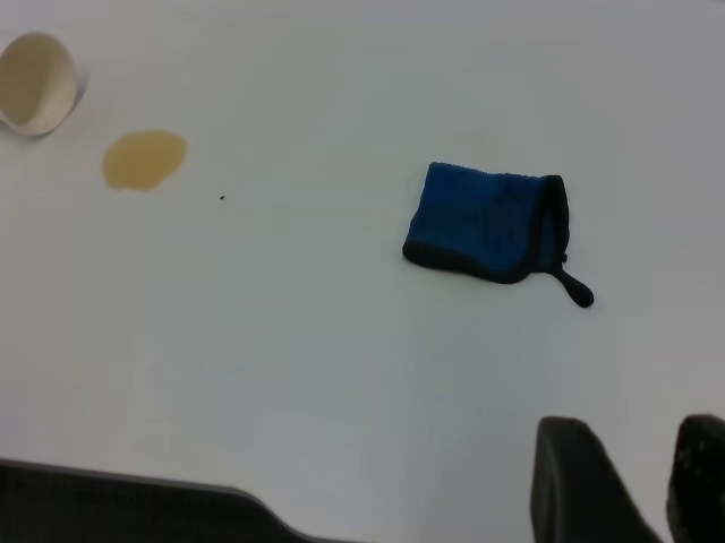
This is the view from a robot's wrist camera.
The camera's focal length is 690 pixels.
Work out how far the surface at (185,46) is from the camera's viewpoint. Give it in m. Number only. 0.703
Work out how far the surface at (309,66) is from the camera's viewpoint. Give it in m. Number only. 0.689
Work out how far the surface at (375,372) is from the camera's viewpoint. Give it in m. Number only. 0.511
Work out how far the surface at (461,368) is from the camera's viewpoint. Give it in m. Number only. 0.513
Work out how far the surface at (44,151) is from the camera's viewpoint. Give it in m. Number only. 0.628
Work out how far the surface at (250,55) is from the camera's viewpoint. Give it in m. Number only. 0.696
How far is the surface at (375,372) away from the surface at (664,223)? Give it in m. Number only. 0.281
